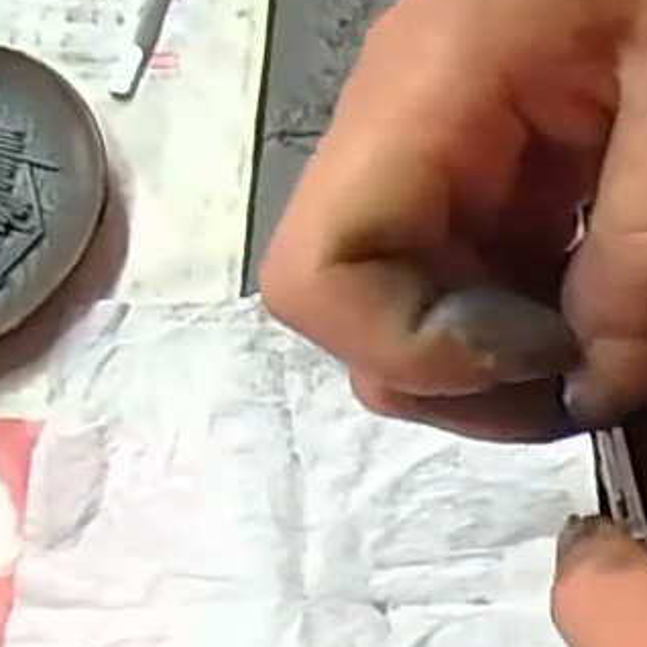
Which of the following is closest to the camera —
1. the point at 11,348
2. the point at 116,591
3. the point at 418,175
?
the point at 418,175

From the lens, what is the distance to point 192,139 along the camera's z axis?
1.262ft

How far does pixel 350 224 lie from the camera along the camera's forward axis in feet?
0.556

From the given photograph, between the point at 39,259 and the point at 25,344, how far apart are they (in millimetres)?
26

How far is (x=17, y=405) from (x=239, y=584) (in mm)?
86

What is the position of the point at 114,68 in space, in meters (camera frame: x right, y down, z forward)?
(-0.070, -0.086, 0.403)

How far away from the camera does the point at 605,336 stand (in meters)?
0.189

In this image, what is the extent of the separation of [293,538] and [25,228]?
0.127 metres

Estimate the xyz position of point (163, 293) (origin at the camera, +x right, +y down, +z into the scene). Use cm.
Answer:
(-4.7, -0.9, 36.2)

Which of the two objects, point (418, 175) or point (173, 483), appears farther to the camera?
point (173, 483)

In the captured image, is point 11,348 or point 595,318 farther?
point 11,348

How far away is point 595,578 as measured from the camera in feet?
0.598

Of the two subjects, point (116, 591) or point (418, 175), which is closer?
point (418, 175)

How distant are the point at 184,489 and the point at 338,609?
52mm

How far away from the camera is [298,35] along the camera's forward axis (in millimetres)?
407

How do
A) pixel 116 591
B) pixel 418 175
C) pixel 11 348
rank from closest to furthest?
pixel 418 175 → pixel 116 591 → pixel 11 348

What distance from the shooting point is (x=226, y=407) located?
1.107 ft

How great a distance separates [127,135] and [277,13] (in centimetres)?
6.9

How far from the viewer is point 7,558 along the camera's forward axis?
0.326 m

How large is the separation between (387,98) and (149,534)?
0.185m

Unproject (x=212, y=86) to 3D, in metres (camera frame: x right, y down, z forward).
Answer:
(-0.036, -0.078, 0.395)

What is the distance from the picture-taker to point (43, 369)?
0.351 m

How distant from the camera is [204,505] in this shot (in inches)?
12.81
